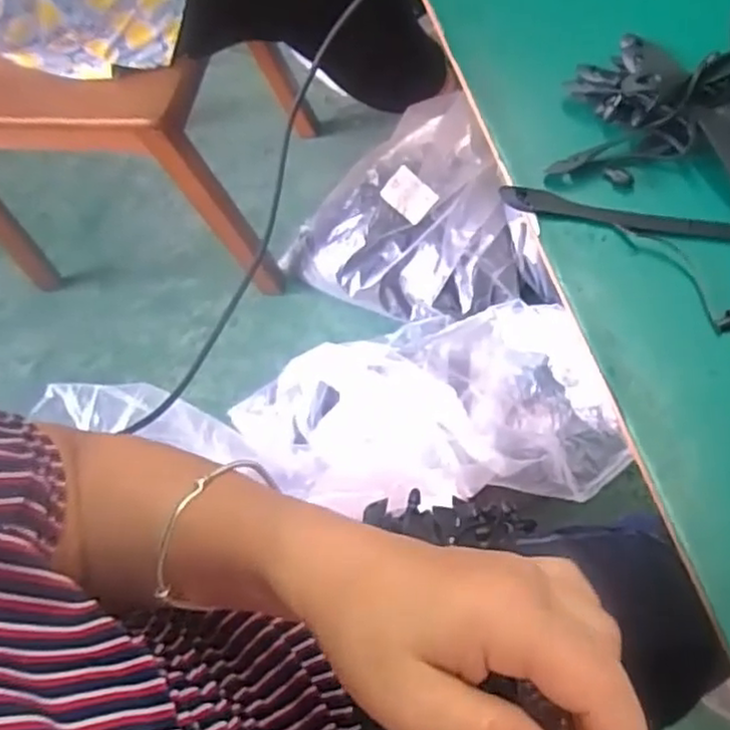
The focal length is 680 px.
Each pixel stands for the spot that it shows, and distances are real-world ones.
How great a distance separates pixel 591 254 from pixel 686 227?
5.4cm

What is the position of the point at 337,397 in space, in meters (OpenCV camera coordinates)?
(-0.029, 0.040, 0.967)

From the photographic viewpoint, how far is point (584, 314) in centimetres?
34.5

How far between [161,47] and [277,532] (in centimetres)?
84.1

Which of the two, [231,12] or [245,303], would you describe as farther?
[245,303]

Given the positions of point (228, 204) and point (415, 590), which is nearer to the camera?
point (415, 590)

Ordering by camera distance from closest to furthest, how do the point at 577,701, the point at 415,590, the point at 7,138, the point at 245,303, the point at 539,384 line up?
1. the point at 577,701
2. the point at 415,590
3. the point at 539,384
4. the point at 7,138
5. the point at 245,303

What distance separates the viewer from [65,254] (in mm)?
1474

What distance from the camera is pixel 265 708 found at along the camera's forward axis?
0.375m

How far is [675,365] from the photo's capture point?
0.322m

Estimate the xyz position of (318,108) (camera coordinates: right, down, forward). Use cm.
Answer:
(-9.2, -56.2, 148.7)

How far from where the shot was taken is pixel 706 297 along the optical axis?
0.325 meters

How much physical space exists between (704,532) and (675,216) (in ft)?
0.556

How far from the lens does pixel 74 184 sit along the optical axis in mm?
1542

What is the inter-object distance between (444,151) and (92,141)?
489 millimetres

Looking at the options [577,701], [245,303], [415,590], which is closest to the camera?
[577,701]

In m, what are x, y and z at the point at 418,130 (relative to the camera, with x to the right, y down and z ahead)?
(0.087, -0.369, 1.040)

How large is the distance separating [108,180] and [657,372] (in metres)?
1.400

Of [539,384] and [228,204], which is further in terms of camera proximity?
[228,204]

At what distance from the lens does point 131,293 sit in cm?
138.1

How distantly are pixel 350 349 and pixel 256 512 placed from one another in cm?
66.4

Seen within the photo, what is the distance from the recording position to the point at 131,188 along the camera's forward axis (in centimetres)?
146.3

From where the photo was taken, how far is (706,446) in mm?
308
